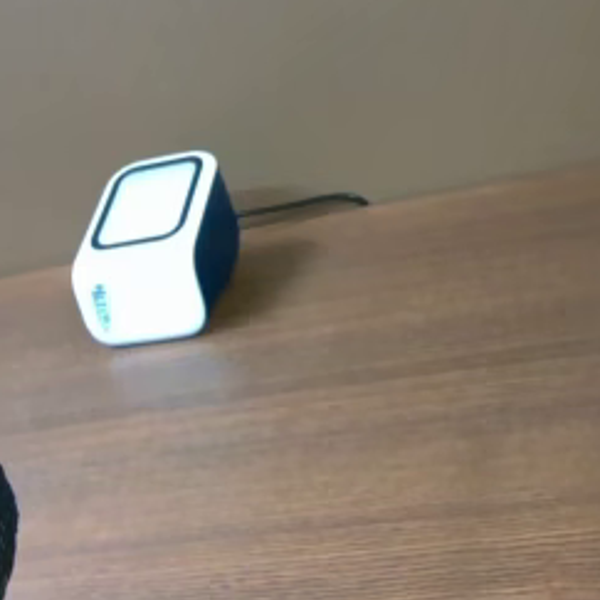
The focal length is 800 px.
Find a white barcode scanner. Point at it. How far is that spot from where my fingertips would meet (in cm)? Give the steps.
Where the fingertips would meet: at (398, 511), depth ≈ 9.5 cm
White barcode scanner: at (156, 253), depth ≈ 51.4 cm
Forward = object depth - fingertip depth = 51.4 - 9.5 = 41.9 cm
Right of the fingertips ≈ -15.6 cm
Down from the fingertips ≈ -1.2 cm
Distance = √(forward² + right² + down²) = √(41.9² + (-15.6)² + (-1.2)²) = 44.7 cm
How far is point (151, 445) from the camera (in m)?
0.432
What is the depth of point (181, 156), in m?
0.583
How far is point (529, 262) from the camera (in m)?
0.506
